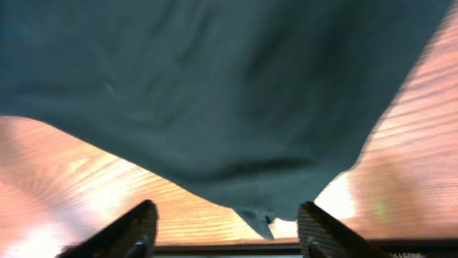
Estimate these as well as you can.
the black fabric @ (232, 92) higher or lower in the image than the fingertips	Higher.
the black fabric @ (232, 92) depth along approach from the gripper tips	14.1 centimetres.
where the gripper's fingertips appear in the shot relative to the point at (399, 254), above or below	Above.
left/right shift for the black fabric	0.5 centimetres to the right.
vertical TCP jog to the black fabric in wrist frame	1.1 centimetres up.
